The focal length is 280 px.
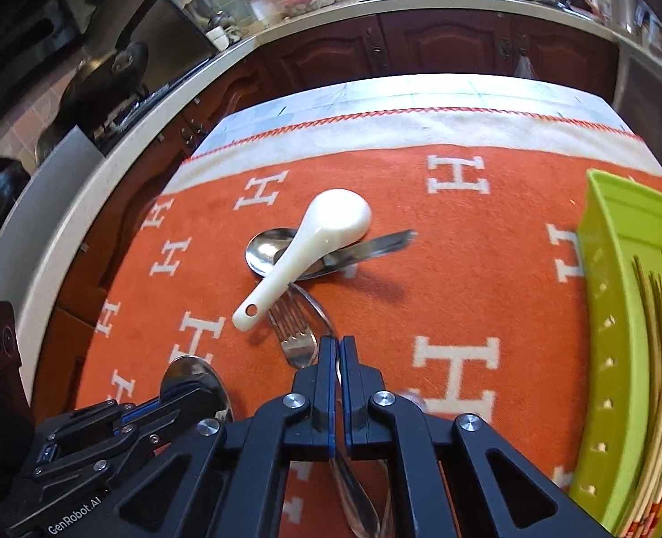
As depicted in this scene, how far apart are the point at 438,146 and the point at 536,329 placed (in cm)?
16.8

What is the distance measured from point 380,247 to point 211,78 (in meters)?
0.604

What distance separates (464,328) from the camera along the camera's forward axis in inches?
5.21

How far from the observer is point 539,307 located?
122 mm

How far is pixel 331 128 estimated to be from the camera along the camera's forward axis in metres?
0.273

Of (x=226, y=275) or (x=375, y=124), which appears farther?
(x=375, y=124)

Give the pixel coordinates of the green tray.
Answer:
(614, 248)

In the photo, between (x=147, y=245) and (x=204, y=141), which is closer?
(x=147, y=245)

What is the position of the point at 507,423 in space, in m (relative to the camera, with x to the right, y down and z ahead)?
(0.087, 0.075, 0.099)

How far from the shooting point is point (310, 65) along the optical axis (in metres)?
0.654

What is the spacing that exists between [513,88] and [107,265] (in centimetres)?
62.9

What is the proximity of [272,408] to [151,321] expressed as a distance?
0.665 feet

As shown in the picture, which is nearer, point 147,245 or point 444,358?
point 444,358

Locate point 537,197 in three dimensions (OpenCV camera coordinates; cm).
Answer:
(15.0, -5.4, 15.5)

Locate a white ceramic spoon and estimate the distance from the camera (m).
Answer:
(308,250), 0.157 m

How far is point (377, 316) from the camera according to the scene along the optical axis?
15.2cm

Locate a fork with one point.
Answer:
(292,329)

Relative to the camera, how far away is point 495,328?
0.126m

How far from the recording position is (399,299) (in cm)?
15.3

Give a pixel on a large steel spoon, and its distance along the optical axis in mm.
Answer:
[273, 250], 188 mm

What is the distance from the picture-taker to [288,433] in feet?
0.220
